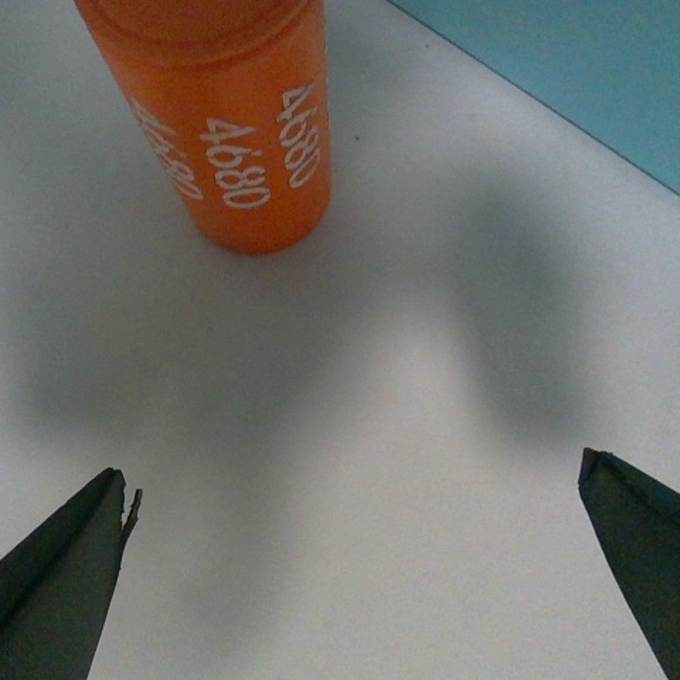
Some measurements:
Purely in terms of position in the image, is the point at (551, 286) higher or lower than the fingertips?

higher

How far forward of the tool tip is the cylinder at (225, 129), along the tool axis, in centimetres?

4.7 centimetres

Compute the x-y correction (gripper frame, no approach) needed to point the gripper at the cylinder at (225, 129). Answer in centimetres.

2.0 centimetres to the left and 5.1 centimetres up

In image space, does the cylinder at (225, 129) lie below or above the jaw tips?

above

